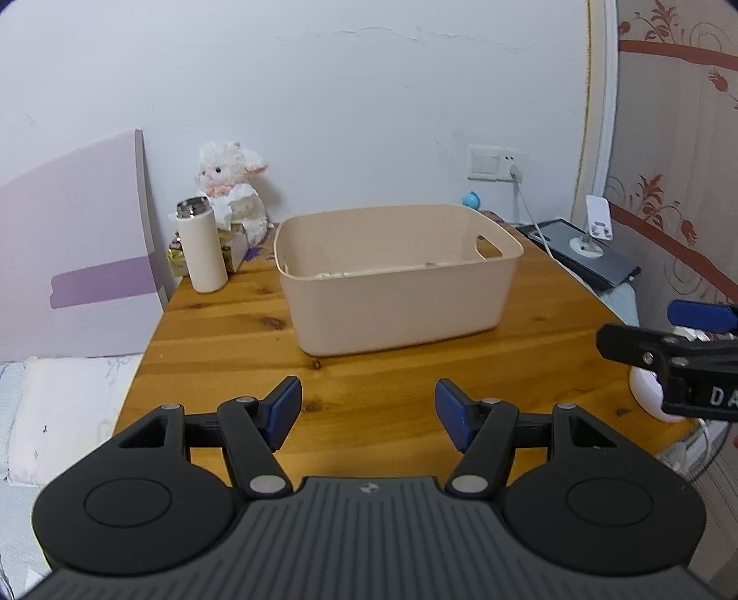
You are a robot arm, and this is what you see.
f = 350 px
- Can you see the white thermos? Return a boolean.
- true
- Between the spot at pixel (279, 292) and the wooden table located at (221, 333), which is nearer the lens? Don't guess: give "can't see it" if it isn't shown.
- the wooden table located at (221, 333)
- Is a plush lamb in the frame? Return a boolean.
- true
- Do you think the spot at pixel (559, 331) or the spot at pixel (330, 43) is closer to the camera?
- the spot at pixel (559, 331)
